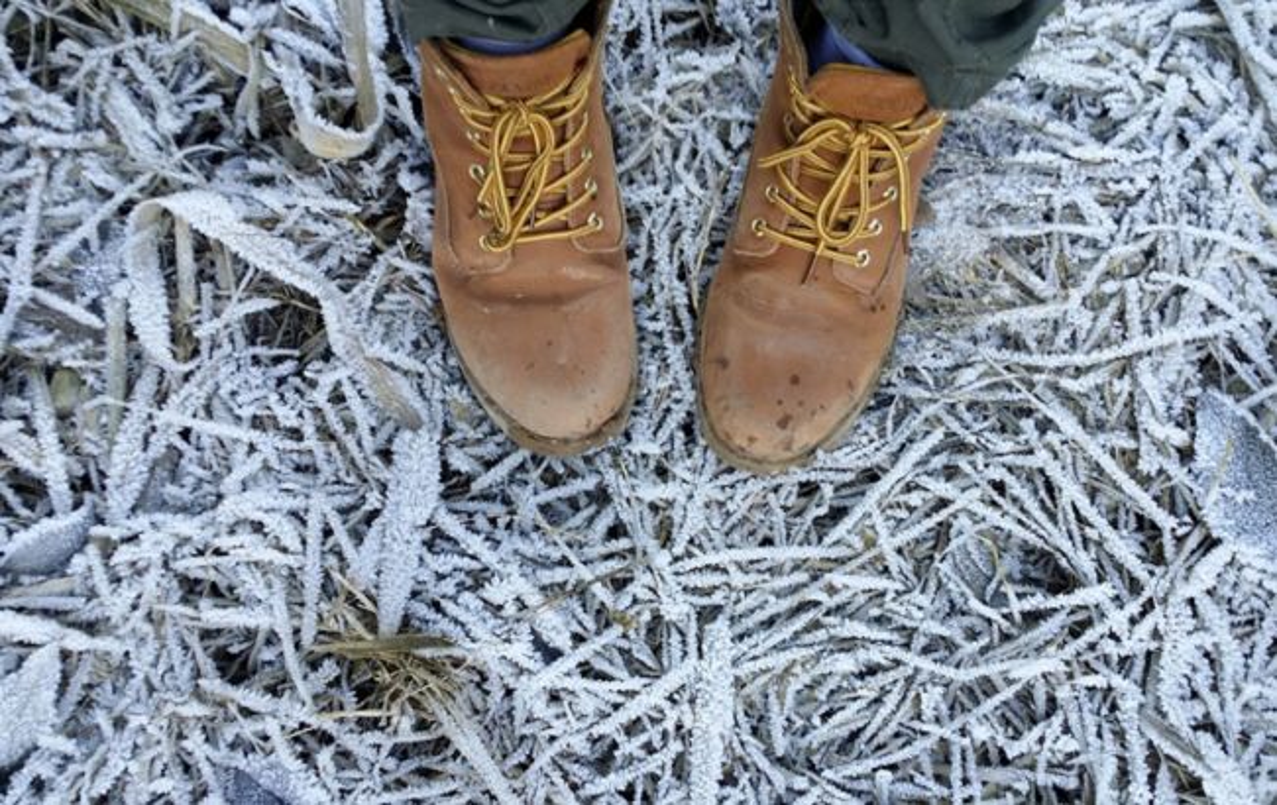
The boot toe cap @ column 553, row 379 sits 95.3 cm from the camera.
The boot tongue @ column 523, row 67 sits 85.9 cm from the camera.
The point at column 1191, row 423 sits 102.6 cm from the camera.
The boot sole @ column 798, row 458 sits 97.6 cm from the camera.
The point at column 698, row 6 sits 104.5 cm from the camera.
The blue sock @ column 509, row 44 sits 85.3 cm from the camera.
